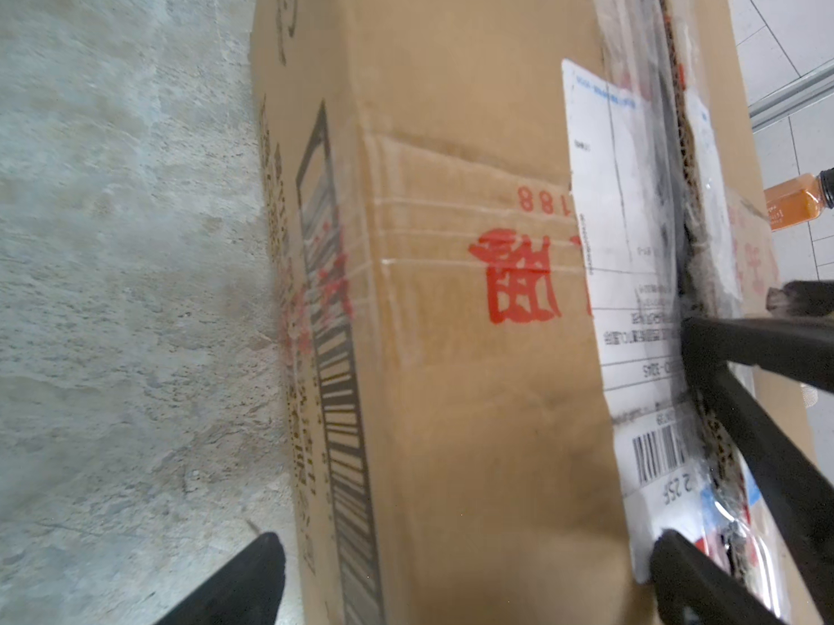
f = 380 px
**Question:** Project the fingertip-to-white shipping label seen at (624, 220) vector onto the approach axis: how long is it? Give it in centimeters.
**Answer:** Approx. 3.9 centimetres.

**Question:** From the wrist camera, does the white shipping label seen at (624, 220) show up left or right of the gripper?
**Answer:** Right.

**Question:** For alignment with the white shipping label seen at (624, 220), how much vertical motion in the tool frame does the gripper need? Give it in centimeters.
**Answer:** 6.9 centimetres up.

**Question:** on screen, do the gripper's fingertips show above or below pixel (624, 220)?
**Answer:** Below.

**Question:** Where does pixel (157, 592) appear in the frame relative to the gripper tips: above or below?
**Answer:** Below.

